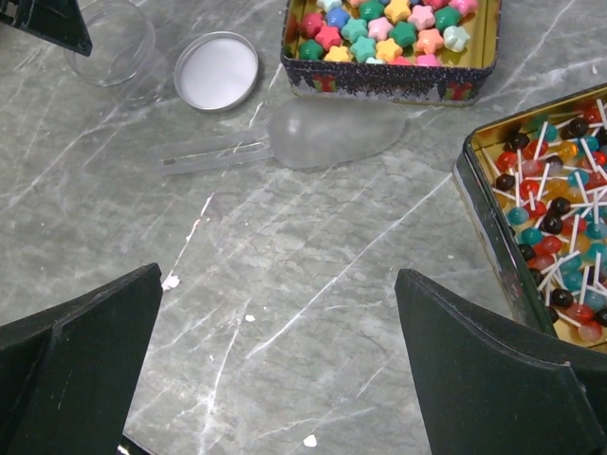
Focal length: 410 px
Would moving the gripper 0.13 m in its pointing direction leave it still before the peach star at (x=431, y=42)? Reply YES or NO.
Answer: YES
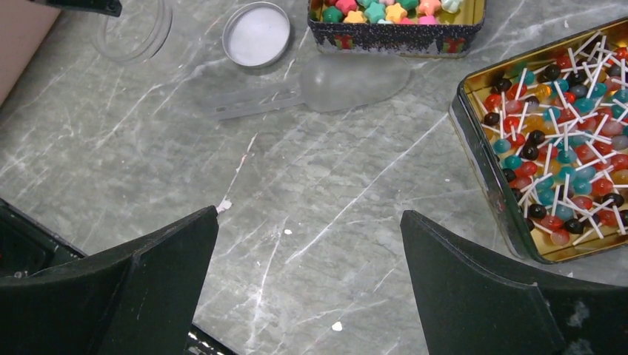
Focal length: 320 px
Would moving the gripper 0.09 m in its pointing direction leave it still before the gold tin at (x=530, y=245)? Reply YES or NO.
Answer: NO
